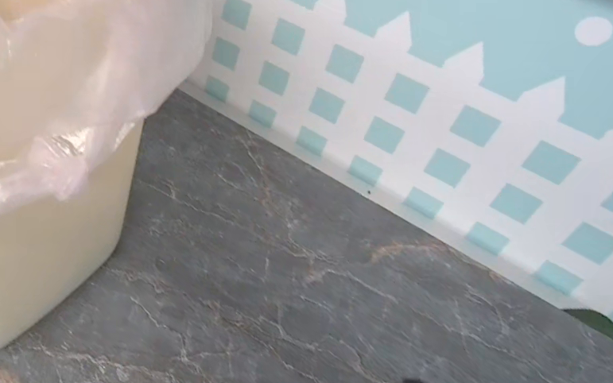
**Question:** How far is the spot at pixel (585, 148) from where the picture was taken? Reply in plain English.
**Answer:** Looks like 53.8 centimeters.

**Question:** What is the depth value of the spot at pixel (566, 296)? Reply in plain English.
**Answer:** Around 62.5 centimeters.

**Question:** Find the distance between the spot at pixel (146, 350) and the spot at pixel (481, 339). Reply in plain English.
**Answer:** That's roughly 27.2 centimeters.

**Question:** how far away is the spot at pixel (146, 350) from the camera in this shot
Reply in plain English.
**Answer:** Estimated at 39.7 centimeters.

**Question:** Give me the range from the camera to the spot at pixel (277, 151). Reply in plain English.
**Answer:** Close to 58.3 centimeters.

